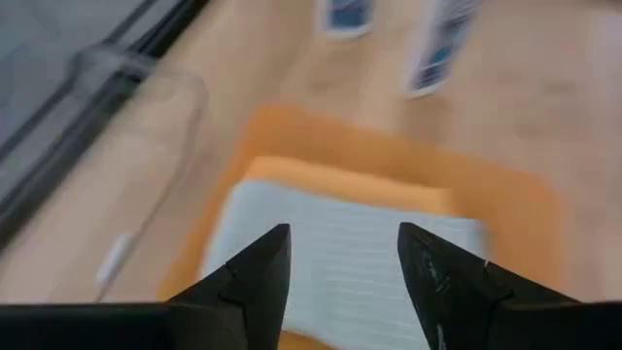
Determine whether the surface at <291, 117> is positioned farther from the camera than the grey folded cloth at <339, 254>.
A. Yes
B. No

A

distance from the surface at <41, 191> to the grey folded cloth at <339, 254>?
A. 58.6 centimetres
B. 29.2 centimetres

B

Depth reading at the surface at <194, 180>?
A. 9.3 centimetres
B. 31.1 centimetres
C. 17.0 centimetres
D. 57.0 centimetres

B

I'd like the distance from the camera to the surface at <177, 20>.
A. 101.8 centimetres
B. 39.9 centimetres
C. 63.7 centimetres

B

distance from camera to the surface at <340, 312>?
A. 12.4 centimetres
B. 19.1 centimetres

B

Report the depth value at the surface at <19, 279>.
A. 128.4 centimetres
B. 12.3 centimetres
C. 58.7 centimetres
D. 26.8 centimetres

D

